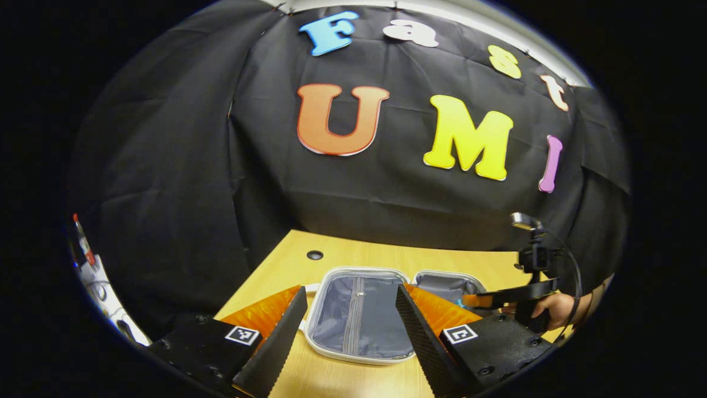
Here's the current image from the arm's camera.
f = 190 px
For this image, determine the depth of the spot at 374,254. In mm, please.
The depth is 589 mm.
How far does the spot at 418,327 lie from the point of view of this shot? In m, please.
I'd say 0.079 m.
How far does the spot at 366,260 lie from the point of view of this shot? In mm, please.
It's about 555 mm away.
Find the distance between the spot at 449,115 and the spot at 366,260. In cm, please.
59.9 cm
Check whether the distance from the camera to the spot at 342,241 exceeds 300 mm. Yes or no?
yes
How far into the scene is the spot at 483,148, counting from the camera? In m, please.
Depth: 0.518 m.
